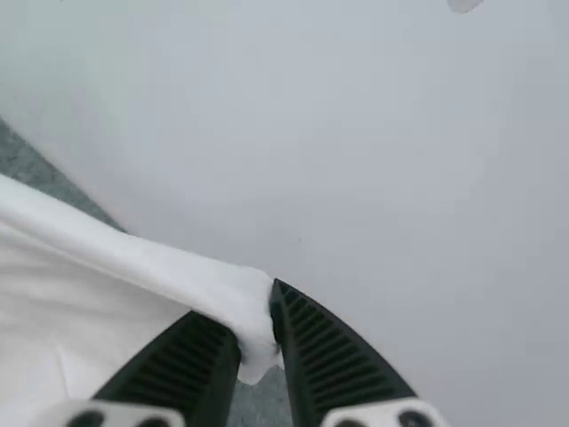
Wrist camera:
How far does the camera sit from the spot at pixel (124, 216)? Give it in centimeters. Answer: 39.6 centimeters
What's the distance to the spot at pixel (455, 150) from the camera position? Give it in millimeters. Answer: 336 millimeters
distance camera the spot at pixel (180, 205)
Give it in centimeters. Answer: 38.4 centimeters
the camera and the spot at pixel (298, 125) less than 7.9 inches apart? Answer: nope
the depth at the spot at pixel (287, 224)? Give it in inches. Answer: 14.4 inches
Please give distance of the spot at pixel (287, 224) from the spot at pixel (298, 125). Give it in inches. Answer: 3.5 inches
